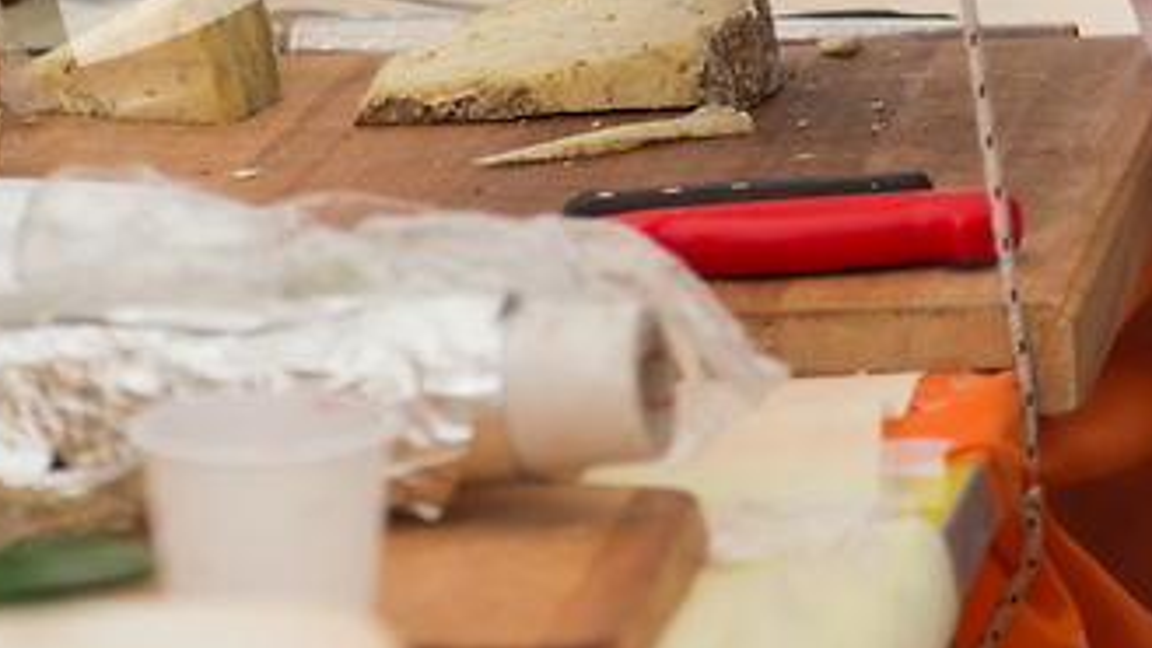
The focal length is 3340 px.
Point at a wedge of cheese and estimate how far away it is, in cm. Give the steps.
Location: (597, 50)
Edges: (369, 89), (772, 19)
Apparent size = √((772 − 369)² + (89 − 19)²) = 409 px
Real size ≈ 16.7 cm
Distance = focal length × real size / apparent size = 3340 × 16.7 / 409 = 136.4 cm
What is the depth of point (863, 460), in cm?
103.4
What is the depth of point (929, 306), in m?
1.110
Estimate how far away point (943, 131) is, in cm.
131.9
